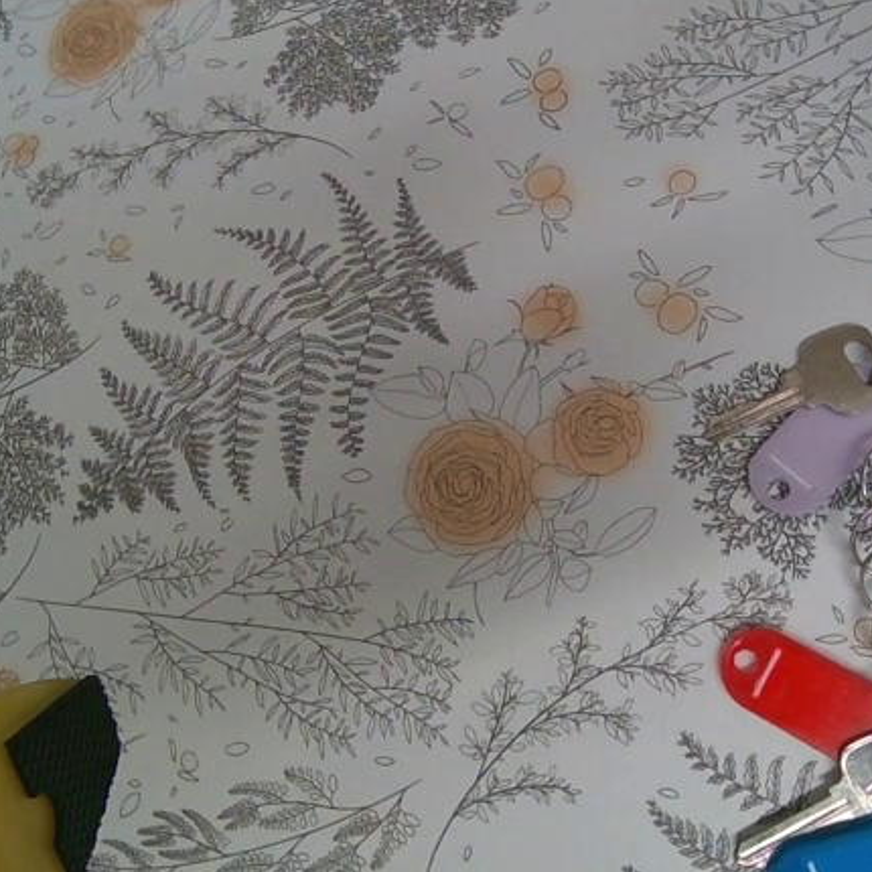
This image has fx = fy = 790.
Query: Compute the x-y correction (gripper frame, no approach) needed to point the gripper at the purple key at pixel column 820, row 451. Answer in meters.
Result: 0.091 meters to the right; 0.030 meters down
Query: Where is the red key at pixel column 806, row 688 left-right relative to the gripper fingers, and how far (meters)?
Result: 0.083 meters to the right
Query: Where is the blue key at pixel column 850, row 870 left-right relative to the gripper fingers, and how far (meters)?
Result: 0.089 meters to the right
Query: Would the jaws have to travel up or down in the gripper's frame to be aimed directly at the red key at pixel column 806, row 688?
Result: down
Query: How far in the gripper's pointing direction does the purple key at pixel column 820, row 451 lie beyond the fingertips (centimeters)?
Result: 12.2 centimeters
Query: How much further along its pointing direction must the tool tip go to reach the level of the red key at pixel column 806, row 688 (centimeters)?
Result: 8.5 centimeters
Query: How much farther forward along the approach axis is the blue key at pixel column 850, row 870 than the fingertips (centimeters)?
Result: 5.6 centimeters
